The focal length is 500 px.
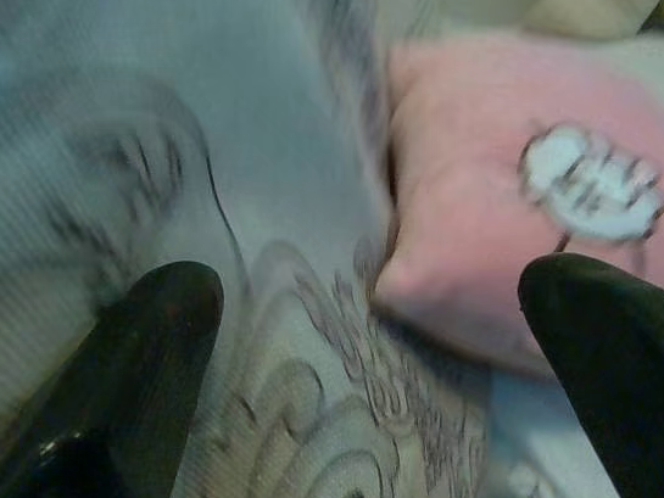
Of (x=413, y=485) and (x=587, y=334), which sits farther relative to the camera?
(x=413, y=485)

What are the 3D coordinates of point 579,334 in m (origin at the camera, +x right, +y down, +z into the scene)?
(0.042, 0.015, 0.084)

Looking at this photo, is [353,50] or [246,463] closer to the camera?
[246,463]

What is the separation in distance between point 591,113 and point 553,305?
24.3 centimetres

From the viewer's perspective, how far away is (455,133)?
281 mm

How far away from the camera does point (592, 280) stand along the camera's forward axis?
3.23 inches

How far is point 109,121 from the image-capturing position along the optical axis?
0.089 m

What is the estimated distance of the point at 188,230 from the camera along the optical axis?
10.9cm

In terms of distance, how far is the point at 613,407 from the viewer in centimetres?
7.6

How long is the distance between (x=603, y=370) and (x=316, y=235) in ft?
0.352

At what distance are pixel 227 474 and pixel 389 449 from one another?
7.9cm

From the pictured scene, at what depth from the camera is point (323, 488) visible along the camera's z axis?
5.00 inches

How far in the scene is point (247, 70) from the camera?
0.436ft

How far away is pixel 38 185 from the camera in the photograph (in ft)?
0.251

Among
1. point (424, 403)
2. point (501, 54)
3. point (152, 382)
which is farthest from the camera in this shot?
point (501, 54)

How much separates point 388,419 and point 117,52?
141mm

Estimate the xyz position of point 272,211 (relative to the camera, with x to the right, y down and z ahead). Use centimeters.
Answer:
(-1.7, -1.1, 14.5)

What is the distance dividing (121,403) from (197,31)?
86 mm

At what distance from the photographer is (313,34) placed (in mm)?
185

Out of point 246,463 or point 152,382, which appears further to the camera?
point 246,463

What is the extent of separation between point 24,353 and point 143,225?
0.102 ft

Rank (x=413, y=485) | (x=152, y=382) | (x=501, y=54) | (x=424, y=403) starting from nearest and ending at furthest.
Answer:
(x=152, y=382) → (x=413, y=485) → (x=424, y=403) → (x=501, y=54)

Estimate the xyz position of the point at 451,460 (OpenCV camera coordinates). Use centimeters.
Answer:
(5.4, 9.6, 22.5)
